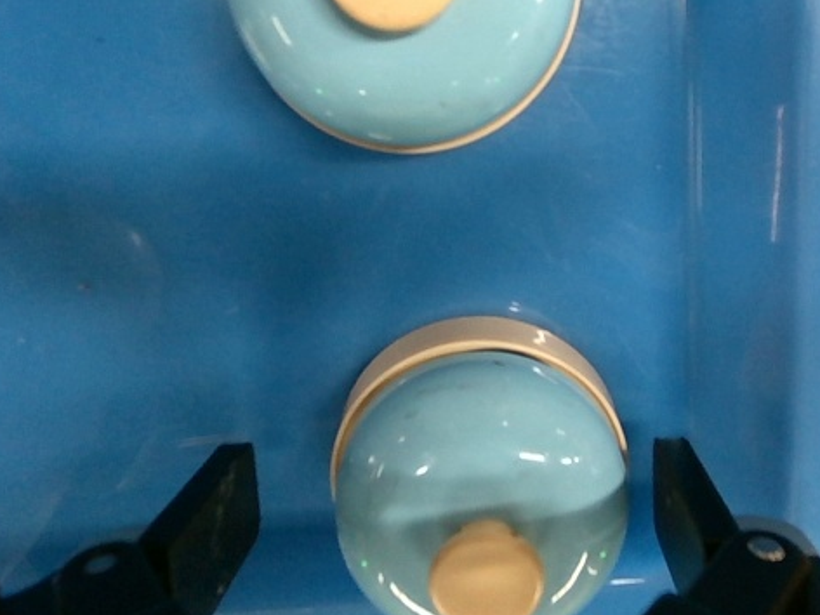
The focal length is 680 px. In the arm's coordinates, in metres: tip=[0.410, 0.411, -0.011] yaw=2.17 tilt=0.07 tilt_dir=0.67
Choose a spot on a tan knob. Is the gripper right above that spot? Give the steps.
Tan knob: at (485, 574)
Going straight down, the gripper lands at: (454, 452)
Offset right in the image ≈ 0.008 m
Offset up in the image ≈ 0.008 m, ignoring height (the point only appears below the landing spot because of the viewpoint)
Image right, in the arm's axes = (cos(yaw), sin(yaw)) = (cos(2.17), sin(2.17)) = (-0.564, 0.826)
Image up, in the arm's axes = (-sin(yaw), cos(yaw)) = (-0.826, -0.564)
Move = offset right × image right + offset up × image up = 0.008 × (-0.564, 0.826) + 0.008 × (-0.826, -0.564) = (-0.011, 0.002) m
Target = tip + move = (0.410, 0.411) + (-0.011, 0.002) = (0.399, 0.413) m
Length of the move = √((-0.011)² + 0.002²) = 0.011 m
Lined up (within 0.02 m)? 0.011 < 0.02, so yes
